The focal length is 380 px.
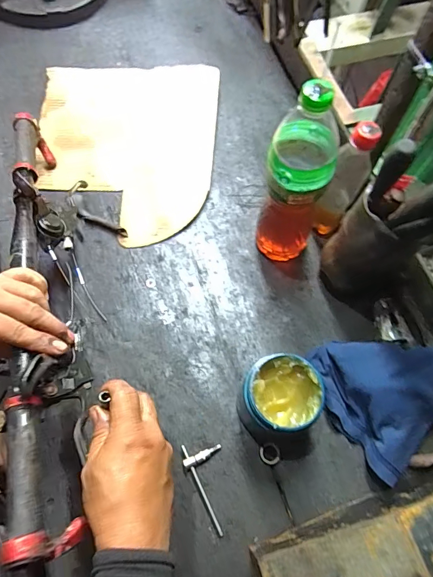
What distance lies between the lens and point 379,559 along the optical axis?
351 millimetres

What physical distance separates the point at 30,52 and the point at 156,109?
311 millimetres

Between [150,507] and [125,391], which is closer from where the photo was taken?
[150,507]

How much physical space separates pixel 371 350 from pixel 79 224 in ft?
1.56

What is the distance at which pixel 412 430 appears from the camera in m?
0.47

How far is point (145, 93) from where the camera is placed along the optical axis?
0.73 metres

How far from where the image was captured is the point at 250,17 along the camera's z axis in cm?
84.5

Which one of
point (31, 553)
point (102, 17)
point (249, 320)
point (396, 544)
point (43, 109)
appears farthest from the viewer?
point (102, 17)

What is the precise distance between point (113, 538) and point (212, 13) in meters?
0.97

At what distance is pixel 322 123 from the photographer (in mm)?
458

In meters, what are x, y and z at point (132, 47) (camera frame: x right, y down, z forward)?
(-0.170, -0.484, 0.804)

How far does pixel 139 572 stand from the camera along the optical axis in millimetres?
285

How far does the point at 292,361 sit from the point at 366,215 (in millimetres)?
187

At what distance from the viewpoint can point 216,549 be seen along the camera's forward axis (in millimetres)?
440

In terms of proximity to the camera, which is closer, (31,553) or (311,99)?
(31,553)

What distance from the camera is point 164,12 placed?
841 mm

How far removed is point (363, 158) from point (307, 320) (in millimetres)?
230

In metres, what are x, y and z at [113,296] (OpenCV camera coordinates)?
(-0.154, 0.015, 0.576)

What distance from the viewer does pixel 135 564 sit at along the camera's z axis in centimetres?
28.8

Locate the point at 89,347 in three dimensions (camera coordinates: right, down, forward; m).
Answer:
(-0.181, 0.086, 0.546)

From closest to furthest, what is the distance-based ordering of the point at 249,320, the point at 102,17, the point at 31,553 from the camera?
the point at 31,553
the point at 249,320
the point at 102,17

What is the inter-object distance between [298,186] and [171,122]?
0.36m

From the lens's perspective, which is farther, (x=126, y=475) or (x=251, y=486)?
(x=251, y=486)
